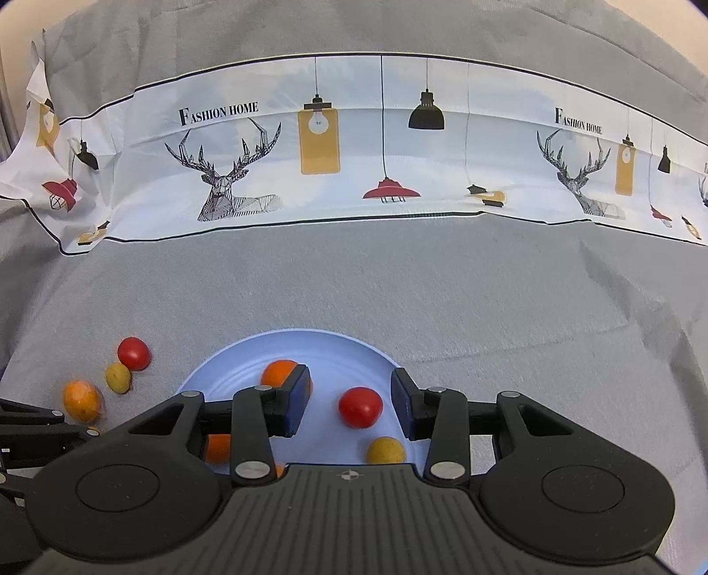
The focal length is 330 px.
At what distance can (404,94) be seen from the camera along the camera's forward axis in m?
0.442

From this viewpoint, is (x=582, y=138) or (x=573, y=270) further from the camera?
(x=582, y=138)

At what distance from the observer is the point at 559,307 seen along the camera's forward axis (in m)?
0.316

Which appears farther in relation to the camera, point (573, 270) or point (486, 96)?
point (486, 96)

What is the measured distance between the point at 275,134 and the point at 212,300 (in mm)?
296

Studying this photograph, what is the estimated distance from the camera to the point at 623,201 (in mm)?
502

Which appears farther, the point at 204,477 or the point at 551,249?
the point at 551,249

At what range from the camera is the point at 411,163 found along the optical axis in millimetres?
498

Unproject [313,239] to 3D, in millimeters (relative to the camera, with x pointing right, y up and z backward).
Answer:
(-44, 66, -392)

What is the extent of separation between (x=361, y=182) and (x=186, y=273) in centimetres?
28.2

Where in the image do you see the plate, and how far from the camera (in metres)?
(230, 367), 0.259 metres

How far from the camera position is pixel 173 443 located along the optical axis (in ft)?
0.198

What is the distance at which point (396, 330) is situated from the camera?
30.2cm

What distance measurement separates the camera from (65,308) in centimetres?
30.9

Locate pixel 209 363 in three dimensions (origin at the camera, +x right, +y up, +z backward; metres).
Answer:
(-0.114, -0.055, -0.249)

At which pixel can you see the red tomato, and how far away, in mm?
[360,406], 227 mm

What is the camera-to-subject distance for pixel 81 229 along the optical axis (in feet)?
1.363

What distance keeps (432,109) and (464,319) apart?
350 millimetres

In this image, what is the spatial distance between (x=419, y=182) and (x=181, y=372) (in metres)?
0.415
